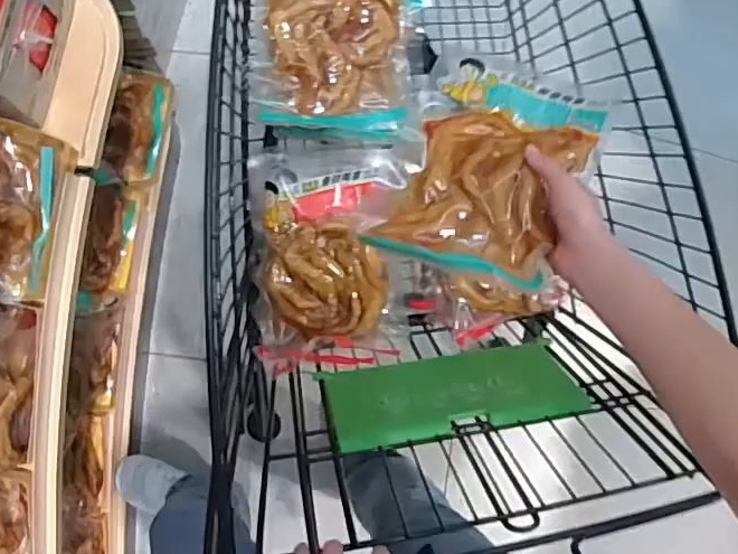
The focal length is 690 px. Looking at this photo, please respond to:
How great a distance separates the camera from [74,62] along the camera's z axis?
0.781 m

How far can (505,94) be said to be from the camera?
0.662m

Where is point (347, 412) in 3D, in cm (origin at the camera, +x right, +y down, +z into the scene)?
(-2.2, 13.5, 67.7)

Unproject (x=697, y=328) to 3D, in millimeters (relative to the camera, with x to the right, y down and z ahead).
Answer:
(229, 33, 441)

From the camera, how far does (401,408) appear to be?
68.3 cm

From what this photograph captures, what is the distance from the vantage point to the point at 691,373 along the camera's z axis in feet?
1.401

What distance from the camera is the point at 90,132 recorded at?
78.8 cm

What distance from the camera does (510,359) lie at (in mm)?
766

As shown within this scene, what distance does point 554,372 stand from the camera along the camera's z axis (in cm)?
73.0

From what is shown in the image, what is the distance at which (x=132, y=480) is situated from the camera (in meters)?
1.210

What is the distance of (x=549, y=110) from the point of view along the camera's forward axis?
2.127 feet
